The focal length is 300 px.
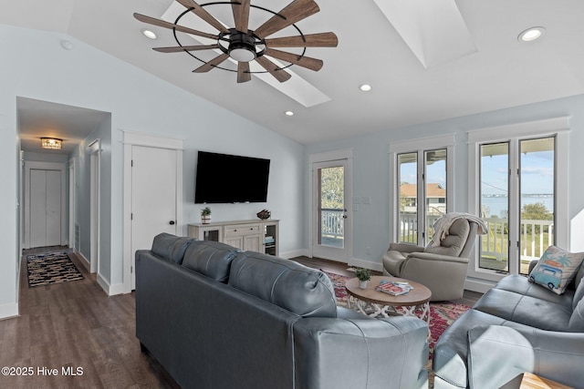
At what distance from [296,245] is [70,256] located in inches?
185

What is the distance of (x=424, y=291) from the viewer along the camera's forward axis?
107 inches

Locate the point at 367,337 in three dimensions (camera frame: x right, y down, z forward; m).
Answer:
(0.29, 0.54, 1.15)

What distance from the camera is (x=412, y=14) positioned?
303 cm

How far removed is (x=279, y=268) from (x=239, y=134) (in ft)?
14.3

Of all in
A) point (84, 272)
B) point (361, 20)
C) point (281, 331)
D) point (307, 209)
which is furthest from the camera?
point (307, 209)

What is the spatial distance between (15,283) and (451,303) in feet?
16.1

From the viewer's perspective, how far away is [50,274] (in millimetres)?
4852

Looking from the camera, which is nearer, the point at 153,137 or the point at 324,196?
the point at 153,137

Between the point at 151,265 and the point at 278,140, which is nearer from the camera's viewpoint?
the point at 151,265

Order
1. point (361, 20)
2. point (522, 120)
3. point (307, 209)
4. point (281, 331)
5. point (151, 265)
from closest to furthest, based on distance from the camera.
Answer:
point (281, 331) → point (151, 265) → point (361, 20) → point (522, 120) → point (307, 209)

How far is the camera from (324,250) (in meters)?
6.11

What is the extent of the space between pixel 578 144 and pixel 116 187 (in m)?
5.57

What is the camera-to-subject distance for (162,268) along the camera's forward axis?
206 cm

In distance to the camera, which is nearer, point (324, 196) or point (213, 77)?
point (213, 77)

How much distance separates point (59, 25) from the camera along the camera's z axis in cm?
348

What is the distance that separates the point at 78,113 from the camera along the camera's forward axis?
4.02m

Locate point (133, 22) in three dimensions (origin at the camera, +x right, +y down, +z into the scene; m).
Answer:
(-1.71, -1.86, 3.27)

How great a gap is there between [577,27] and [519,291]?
2235mm

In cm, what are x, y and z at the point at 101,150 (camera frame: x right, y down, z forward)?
(-277, -64, 441)

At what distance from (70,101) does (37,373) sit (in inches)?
118

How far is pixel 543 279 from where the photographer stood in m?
2.58

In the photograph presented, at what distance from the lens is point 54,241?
300 inches
